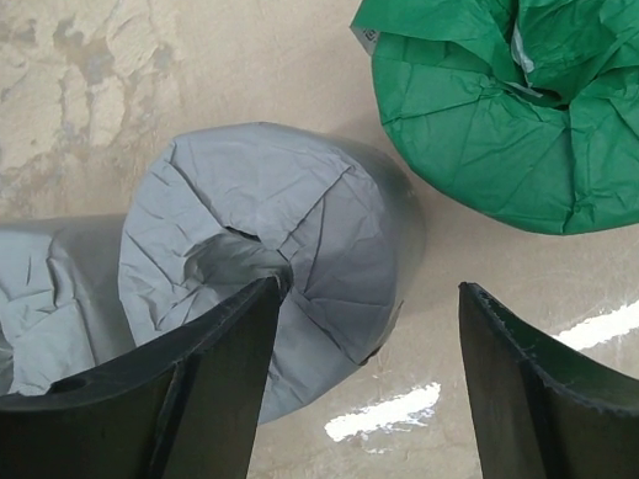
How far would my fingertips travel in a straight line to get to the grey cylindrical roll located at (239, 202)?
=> 5.2 centimeters.
